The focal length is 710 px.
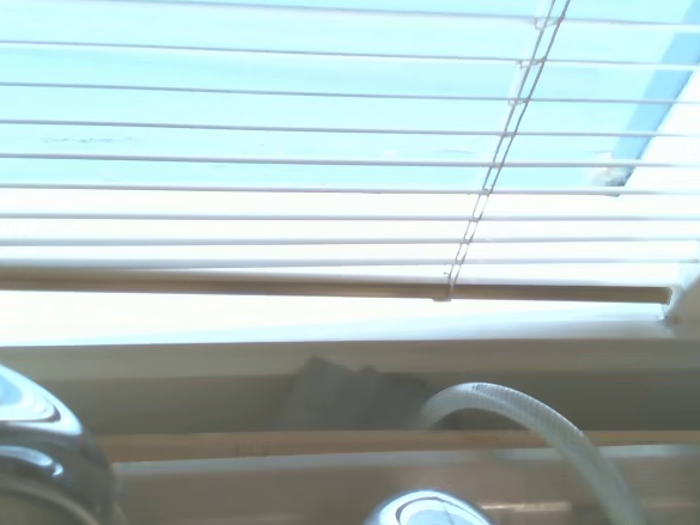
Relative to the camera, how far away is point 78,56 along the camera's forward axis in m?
0.355

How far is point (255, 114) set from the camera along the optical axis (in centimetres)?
39.1

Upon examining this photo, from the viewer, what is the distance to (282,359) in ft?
1.601

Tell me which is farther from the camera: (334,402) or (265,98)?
(334,402)

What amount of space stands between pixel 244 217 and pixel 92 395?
161mm

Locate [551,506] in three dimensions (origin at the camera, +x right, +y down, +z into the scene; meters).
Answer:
(0.098, 0.120, 0.352)

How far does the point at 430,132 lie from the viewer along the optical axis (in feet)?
1.315

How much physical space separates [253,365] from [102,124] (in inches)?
7.42

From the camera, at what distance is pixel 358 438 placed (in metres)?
0.374

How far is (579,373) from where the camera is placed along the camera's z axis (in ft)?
1.709

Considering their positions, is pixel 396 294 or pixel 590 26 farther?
pixel 396 294

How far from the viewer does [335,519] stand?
34.1 centimetres

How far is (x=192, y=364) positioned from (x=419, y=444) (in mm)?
179

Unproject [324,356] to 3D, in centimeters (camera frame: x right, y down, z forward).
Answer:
(-1.7, 6.5, 49.4)

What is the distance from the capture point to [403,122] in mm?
404

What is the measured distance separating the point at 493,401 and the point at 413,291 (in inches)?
6.08

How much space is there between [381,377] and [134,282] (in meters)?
0.176

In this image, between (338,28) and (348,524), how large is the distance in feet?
0.782

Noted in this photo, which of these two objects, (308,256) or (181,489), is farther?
(308,256)

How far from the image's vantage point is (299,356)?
1.607ft

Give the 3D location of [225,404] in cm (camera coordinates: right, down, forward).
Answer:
(-8.5, 9.8, 49.1)
